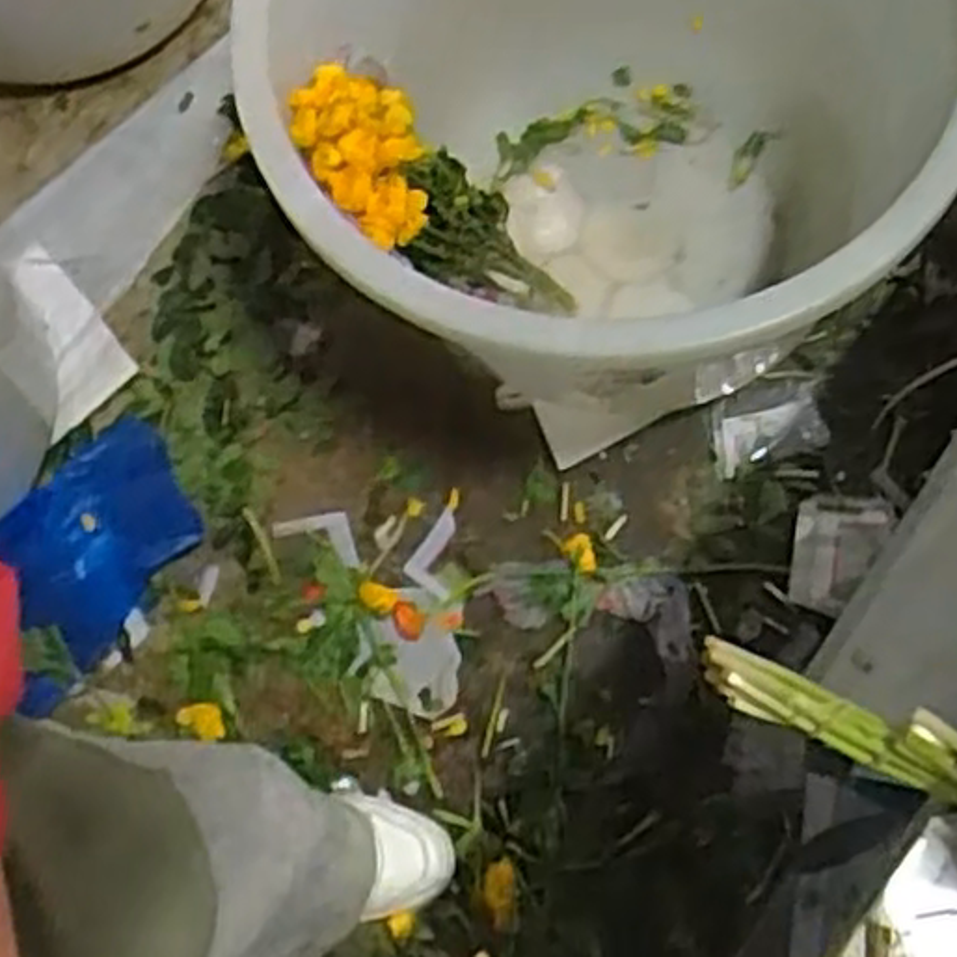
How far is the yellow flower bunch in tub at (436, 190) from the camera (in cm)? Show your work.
Endpoints: (320, 64), (563, 311)
Physical size: about 29.1 cm
Apparent size = sqrt((563 - 320)^2 + (311 - 64)^2) = 346 px
Focal length: about 1240 px
Depth = focal length * physical size / apparent size = 1240 * 29.1 / 346 = 104.3 cm
